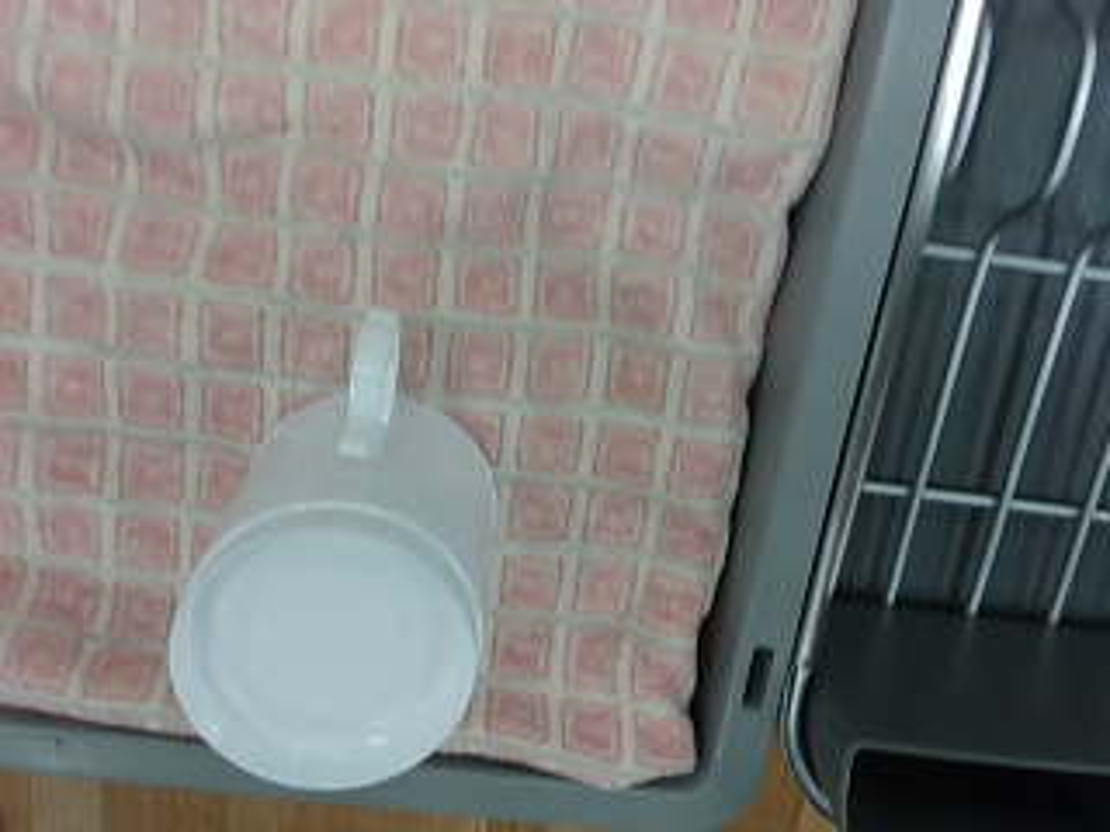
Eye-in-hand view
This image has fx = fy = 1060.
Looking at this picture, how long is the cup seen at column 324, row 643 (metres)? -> 0.10 m
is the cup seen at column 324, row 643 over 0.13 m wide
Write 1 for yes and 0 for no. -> 0
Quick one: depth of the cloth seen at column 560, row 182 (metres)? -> 0.29 m
